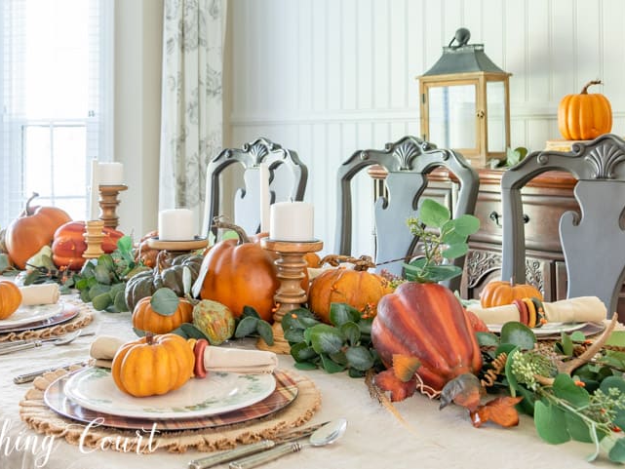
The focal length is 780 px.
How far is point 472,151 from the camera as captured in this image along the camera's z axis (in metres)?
2.92

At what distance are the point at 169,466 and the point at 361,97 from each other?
3.13 m

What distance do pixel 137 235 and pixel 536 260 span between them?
2223 millimetres

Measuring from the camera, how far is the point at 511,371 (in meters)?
0.80

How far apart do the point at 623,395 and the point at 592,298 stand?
50 centimetres

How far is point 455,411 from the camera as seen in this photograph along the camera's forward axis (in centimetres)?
84

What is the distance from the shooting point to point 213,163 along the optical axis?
2692 mm

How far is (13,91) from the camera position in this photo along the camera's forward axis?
3.63 metres

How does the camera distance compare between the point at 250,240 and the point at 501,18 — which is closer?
the point at 250,240

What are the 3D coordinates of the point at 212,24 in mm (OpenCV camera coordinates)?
(-526, -1099, 4072)

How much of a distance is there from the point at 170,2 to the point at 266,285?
3050 millimetres

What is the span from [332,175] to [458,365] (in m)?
3.01

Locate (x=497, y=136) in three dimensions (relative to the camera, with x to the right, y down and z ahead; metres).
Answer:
(0.70, -0.37, 2.94)

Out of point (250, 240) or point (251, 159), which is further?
point (251, 159)

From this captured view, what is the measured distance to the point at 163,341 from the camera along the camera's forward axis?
868 millimetres

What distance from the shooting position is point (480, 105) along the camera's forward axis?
286 centimetres

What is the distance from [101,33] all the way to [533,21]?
6.73ft

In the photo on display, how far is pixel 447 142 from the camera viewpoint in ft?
10.0

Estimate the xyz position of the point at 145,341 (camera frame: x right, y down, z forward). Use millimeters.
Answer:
(-185, 119, 860)

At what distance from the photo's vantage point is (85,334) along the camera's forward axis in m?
1.23

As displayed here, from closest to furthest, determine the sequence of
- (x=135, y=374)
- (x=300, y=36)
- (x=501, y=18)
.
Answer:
(x=135, y=374)
(x=501, y=18)
(x=300, y=36)

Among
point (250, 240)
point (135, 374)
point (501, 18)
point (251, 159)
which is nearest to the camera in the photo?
point (135, 374)

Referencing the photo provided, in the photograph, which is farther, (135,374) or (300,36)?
(300,36)
